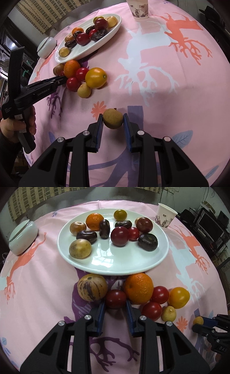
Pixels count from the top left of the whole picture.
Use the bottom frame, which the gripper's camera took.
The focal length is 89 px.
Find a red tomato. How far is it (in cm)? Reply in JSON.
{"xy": [115, 299], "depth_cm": 10.9}
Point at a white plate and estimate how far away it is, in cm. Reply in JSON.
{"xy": [115, 267], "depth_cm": 15.0}
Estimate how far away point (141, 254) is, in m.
0.170
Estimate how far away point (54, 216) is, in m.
0.245
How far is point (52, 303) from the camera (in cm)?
11.8
